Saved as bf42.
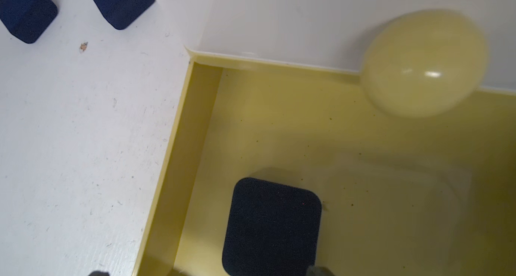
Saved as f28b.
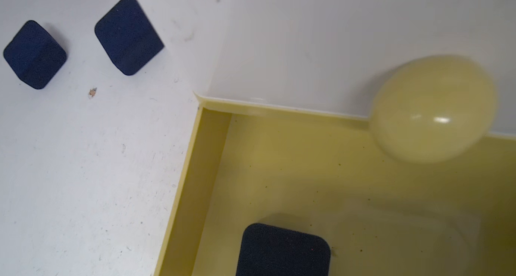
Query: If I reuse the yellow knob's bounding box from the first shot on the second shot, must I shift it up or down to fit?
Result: down
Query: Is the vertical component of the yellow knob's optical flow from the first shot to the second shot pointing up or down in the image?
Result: down
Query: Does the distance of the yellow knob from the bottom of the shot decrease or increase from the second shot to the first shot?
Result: increase
